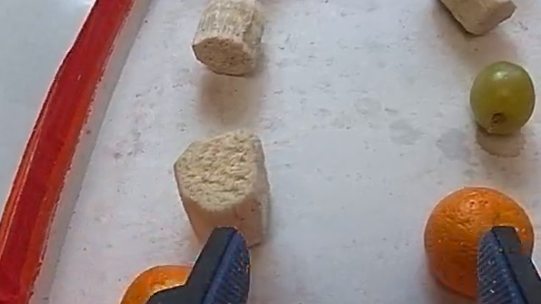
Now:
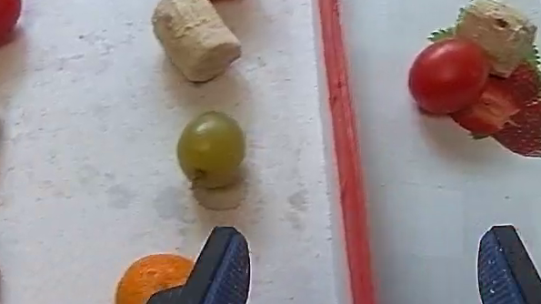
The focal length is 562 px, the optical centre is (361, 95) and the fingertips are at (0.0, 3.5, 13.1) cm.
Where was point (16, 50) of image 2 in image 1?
out of view
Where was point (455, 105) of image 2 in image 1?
out of view
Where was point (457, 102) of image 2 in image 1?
out of view
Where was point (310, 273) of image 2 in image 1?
out of view
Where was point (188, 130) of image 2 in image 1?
[483, 76]
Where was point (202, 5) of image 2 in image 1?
out of view
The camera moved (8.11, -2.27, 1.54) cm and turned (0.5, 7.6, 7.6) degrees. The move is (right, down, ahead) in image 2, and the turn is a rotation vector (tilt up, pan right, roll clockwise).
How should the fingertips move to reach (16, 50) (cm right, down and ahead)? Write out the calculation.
Match in image 1: out of view, so can't triangulate
Depth by eye ≈ 22.6 cm
Right of the camera ≈ -16.1 cm
Down from the camera ≈ -2.1 cm
From the fingertips = (right, down, depth) − fingertips = (-16.1, -2.1, 22.6) − (0.0, 3.5, 13.1) = (-16.1, -5.6, 9.5) cm
If I closed now, would that point be between the fingertips? no
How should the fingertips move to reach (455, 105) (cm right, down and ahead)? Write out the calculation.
Match in image 1: out of view, so can't triangulate
Depth by eye ≈ 23.6 cm
Right of the camera = (x − centre x) × depth / focal length = (455 − 361) × 23.6 / 562 = 3.9 cm
Down from the camera = (y − centre y) × depth / focal length = (105 − 95) × 23.6 / 562 = 0.4 cm
From the fingertips = (right, down, depth) − fingertips = (3.9, 0.4, 23.6) − (0.0, 3.5, 13.1) = (3.9, -3.1, 10.5) cm
If I closed now, would that point be between the fingertips? no
